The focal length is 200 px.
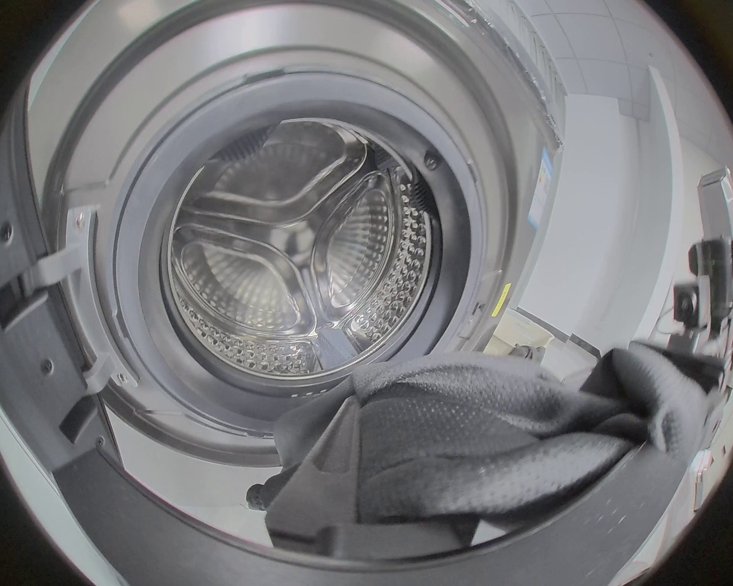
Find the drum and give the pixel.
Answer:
[297,251]

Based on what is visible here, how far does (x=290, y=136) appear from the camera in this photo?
296 mm

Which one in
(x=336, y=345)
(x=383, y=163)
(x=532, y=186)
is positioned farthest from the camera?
(x=336, y=345)

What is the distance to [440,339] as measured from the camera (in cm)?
23.8

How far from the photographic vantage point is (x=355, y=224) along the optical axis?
0.439 meters

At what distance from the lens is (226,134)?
0.073 metres

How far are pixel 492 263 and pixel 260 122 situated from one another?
0.269 metres

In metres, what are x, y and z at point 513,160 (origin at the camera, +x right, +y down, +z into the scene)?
(0.159, -0.142, 0.157)

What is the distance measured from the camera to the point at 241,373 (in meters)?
0.204

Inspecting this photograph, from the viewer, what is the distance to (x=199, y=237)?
0.299m

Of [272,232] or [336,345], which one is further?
[336,345]

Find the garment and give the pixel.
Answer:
[474, 443]

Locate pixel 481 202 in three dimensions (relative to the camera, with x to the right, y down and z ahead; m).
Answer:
(0.116, -0.090, 0.172)

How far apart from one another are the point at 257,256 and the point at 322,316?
0.716 feet

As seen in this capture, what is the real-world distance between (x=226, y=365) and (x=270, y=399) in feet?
0.220

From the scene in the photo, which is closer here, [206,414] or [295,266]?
[206,414]

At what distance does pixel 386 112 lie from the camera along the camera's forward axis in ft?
0.314

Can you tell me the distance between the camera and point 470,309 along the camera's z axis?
235mm

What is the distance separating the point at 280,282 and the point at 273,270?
0.100 feet
